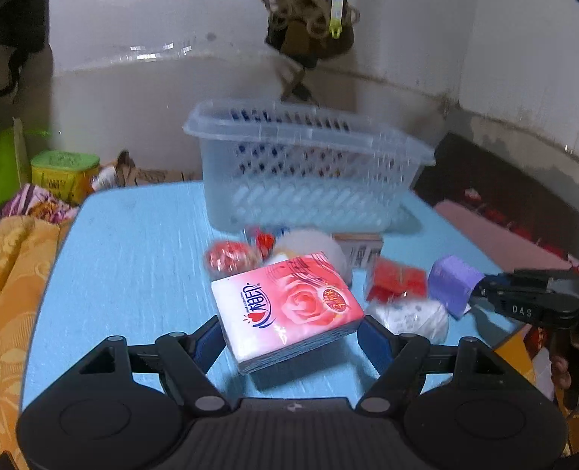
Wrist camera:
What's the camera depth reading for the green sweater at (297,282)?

Not in the image.

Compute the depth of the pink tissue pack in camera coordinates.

0.133 m.

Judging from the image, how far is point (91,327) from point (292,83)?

0.999 m.

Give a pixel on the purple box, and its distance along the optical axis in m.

(451,283), 0.235 m

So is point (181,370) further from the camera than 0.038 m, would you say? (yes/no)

Yes.

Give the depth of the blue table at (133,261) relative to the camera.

0.244 m.

